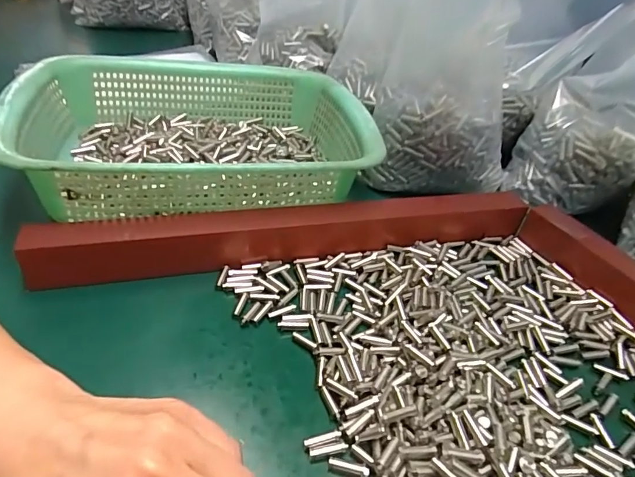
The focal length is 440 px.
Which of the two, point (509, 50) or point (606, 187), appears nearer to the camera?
point (606, 187)

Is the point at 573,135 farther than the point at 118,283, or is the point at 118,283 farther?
the point at 573,135

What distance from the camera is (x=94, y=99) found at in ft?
1.489

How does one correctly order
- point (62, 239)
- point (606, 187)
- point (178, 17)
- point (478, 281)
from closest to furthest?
point (62, 239) → point (478, 281) → point (606, 187) → point (178, 17)

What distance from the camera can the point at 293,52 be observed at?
0.536 meters

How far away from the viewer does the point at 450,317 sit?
309 mm

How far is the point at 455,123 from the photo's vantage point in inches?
15.24

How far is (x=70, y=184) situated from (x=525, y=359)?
13.13 inches

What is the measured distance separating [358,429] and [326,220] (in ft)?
0.501

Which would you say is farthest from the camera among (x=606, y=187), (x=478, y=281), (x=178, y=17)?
(x=178, y=17)

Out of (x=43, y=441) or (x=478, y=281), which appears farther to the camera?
(x=478, y=281)

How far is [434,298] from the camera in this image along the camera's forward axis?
323 mm

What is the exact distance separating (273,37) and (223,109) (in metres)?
0.119

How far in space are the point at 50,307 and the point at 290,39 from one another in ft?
1.307

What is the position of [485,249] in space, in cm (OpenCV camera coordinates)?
(14.7, 1.0, 38.9)

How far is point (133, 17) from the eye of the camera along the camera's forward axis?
2.482 feet

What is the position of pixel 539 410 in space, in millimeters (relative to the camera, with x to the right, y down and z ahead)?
(132, 102, 266)

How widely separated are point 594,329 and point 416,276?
133 mm

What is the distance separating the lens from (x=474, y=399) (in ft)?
0.831

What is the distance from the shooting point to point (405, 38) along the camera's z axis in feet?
1.355

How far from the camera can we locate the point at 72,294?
309mm

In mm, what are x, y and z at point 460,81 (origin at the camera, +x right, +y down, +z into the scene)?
(138, -151, 426)

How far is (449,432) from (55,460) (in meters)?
0.183
